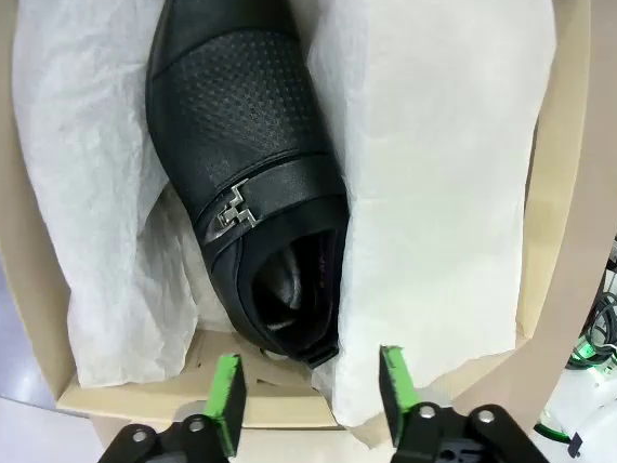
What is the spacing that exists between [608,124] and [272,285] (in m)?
0.359

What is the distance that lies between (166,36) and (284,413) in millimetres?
247

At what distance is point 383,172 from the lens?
188 mm

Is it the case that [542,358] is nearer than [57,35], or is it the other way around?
[57,35]

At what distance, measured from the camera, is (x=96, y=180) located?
8.08 inches

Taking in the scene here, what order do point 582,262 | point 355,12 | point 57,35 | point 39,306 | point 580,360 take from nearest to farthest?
point 355,12
point 57,35
point 39,306
point 582,262
point 580,360

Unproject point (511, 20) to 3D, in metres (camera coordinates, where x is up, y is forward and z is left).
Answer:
(0.140, 0.209, -0.131)

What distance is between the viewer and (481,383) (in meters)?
0.404

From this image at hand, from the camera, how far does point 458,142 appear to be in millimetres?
220

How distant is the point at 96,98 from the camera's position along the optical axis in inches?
7.56

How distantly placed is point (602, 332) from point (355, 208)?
60.8 cm

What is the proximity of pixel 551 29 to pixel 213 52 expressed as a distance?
0.783ft

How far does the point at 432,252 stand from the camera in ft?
0.777

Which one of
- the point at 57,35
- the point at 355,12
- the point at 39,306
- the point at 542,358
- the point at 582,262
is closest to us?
the point at 355,12

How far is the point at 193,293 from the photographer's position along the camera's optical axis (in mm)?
328

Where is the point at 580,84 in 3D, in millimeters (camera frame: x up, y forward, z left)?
(120, 249, -217)

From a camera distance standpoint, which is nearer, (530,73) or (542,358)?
(530,73)

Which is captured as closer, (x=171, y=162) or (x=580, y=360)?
(x=171, y=162)

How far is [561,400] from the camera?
551 mm

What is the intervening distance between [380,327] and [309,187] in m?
0.091

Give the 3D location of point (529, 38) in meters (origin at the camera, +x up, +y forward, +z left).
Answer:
(0.137, 0.224, -0.154)

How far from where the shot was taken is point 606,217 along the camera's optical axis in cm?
34.2

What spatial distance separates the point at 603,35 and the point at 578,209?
7.15 inches
